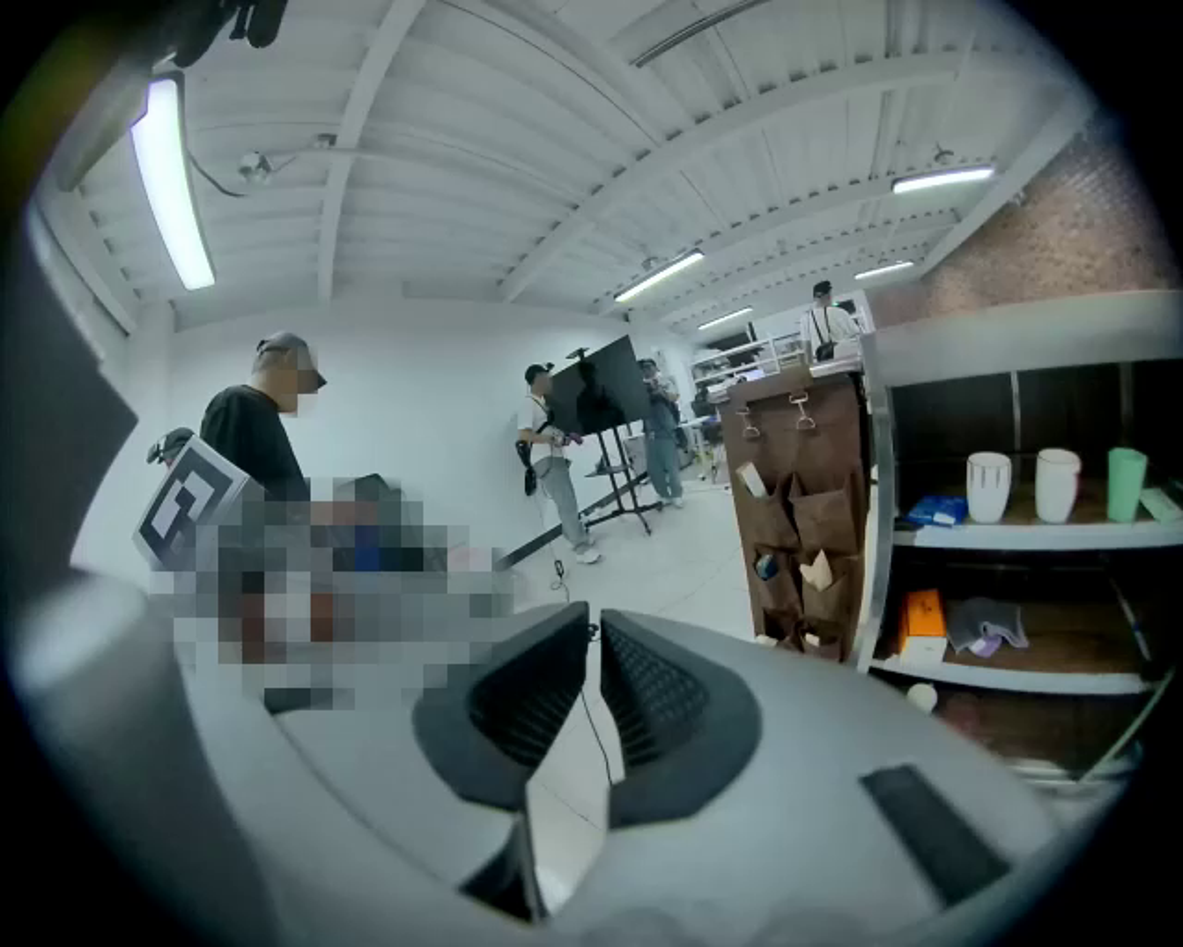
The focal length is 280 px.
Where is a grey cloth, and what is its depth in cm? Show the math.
Pixel: (658, 448)
Edges: (660, 436), (667, 498)
Span in the image = √((667 - 660)² + (498 - 436)²) = 62 px
Physical span ≈ 64.7 cm
Depth = focal length · physical span / span in the image = 280 · 64.7 / 62 = 292.2 cm
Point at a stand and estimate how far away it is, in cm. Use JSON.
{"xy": [638, 511], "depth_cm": 264.9}
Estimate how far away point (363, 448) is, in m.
1.774
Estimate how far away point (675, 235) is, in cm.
236.0
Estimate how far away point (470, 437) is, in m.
2.380
